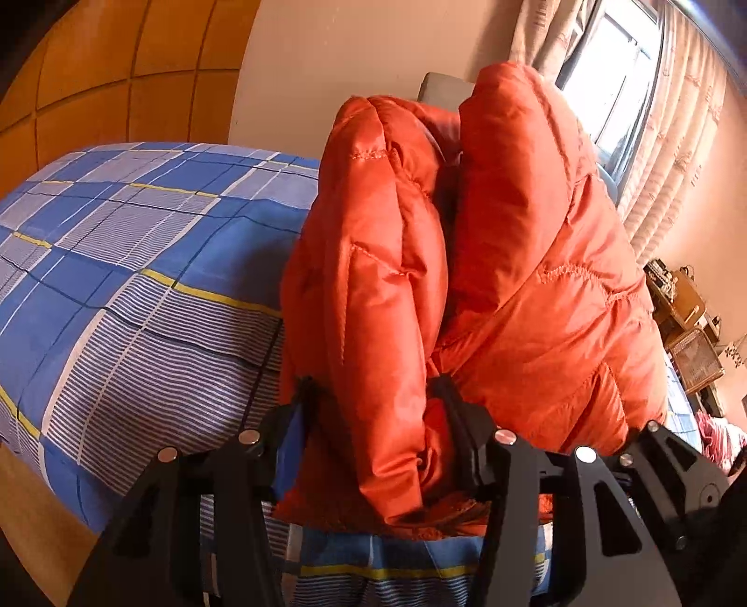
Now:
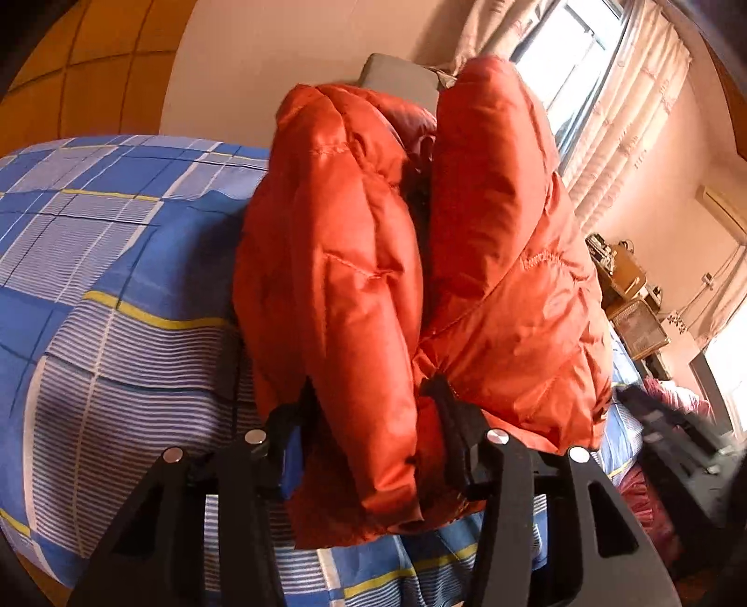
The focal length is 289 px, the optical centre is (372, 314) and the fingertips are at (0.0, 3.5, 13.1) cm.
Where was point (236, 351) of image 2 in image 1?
[272, 328]
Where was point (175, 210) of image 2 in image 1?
[230, 206]
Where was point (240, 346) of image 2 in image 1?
[277, 325]
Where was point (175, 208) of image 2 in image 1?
[230, 203]
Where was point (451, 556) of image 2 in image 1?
[434, 572]
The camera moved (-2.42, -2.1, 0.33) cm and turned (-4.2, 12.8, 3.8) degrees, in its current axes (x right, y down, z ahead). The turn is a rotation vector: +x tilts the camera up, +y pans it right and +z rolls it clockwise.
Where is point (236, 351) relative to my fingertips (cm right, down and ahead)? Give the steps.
Match in image 1: (272, 328)
Lens distortion: too large to triangulate
Estimated depth ~ 16.5 cm
Right of the camera ~ -8.5 cm
Down from the camera ~ 2.3 cm
From the fingertips = (right, down, depth) - fingertips = (-8.5, 2.3, 16.5) - (0.0, 3.5, 13.1) = (-8.5, -1.2, 3.4) cm
If I closed now, would that point be between the fingertips? no
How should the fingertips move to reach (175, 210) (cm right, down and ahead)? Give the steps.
Match in image 1: (230, 206)
Lens distortion: too large to triangulate
Estimated depth ~ 21.9 cm
Right of the camera ~ -19.2 cm
Down from the camera ~ -10.1 cm
From the fingertips = (right, down, depth) - fingertips = (-19.2, -10.1, 21.9) - (0.0, 3.5, 13.1) = (-19.2, -13.6, 8.8) cm
If I closed now, would that point be between the fingertips? no
